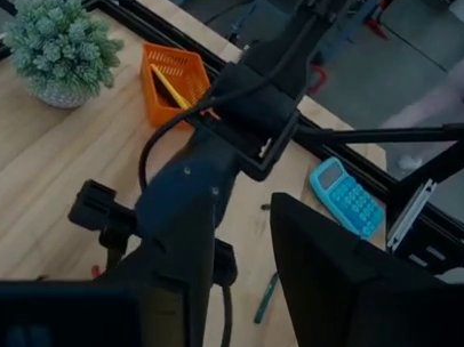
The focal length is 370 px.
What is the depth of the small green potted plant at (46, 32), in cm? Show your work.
Real span ≈ 15.4 cm
Edge pixels: (18, 0), (99, 92)
Span in the image = sqrt((99 - 18)^2 + (92 - 0)^2) = 123 px
Distance from the camera = focal length * real span / span in the image = 370 * 15.4 / 123 = 46.3 cm
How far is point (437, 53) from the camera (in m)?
4.720
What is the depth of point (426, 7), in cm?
530.0
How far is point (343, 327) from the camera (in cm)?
6.2
